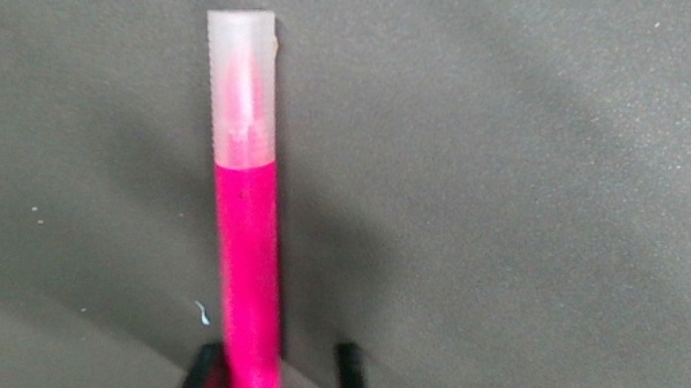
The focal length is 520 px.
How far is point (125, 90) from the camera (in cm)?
13.5
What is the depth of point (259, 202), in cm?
13.3
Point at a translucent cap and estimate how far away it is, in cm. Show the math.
Pixel: (243, 42)
Endpoints: (241, 11), (248, 167)
Apparent size = √((248 - 241)² + (167 - 11)²) = 156 px
Physical size ≈ 3.7 cm
Depth = focal length · physical size / apparent size = 520 · 3.7 / 156 = 12.3 cm
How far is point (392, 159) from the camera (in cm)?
13.4
